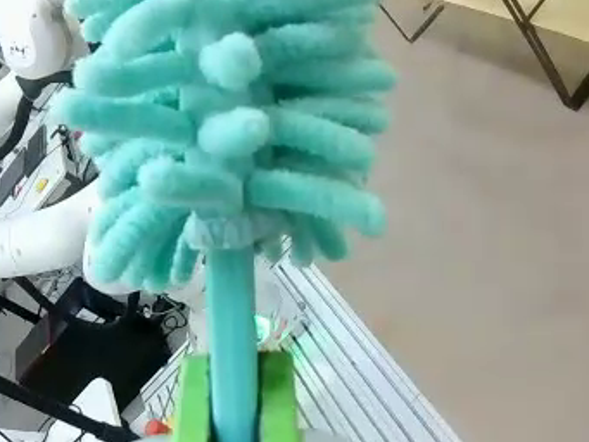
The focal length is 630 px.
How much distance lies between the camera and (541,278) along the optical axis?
0.689 m

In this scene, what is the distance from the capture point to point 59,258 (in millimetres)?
1015

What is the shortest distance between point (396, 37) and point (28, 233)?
764 mm

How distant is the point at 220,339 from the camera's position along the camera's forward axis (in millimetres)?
116

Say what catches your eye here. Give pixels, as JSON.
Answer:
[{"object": "teal duster", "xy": [223, 52]}]

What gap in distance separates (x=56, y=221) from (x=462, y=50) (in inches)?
29.30

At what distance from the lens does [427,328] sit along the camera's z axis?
0.764 metres

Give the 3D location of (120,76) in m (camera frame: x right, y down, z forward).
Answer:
(-0.031, -0.026, 0.106)

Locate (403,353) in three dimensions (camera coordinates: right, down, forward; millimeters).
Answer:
(138, 165, 768)

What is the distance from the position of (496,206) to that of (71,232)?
0.674 meters

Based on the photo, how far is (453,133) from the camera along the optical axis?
36.08 inches

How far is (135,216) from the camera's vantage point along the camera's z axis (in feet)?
0.370

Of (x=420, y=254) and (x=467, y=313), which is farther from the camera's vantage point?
(x=420, y=254)

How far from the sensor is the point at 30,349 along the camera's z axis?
7.810ft

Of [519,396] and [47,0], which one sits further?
[47,0]

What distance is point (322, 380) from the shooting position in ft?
3.205

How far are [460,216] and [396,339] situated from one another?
185mm

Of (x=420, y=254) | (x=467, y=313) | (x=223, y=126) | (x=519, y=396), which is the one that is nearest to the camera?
(x=223, y=126)
